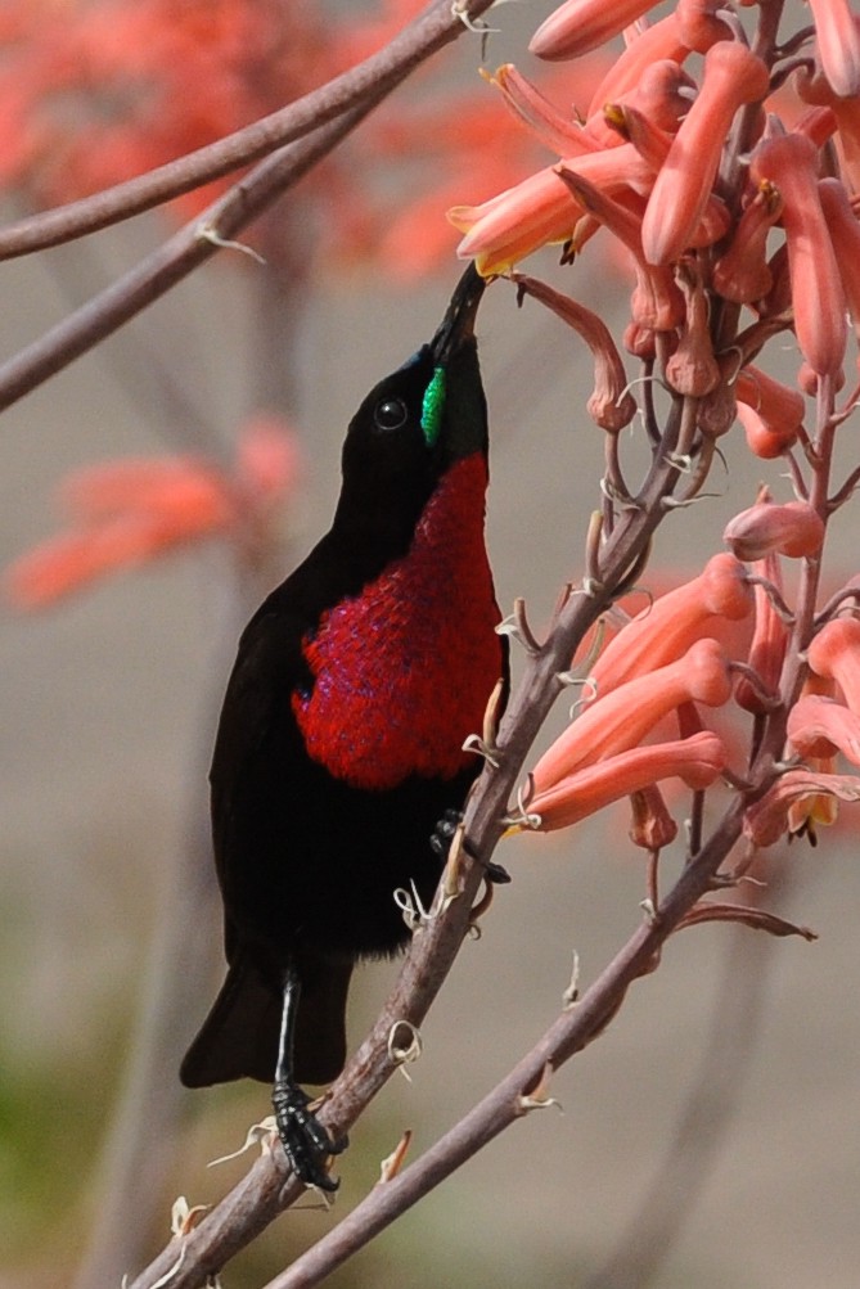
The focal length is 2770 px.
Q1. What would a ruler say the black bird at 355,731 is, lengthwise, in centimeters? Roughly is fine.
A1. 15cm end to end.

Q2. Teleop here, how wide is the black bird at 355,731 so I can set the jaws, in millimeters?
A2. It's about 42mm across.

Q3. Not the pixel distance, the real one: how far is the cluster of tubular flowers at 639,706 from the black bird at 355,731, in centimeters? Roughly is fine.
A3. Around 9cm, point to point.

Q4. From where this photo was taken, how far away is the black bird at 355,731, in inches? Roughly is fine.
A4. It's roughly 17in from the lens.

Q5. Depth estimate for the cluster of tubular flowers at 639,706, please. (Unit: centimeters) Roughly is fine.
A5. Approximately 36cm.

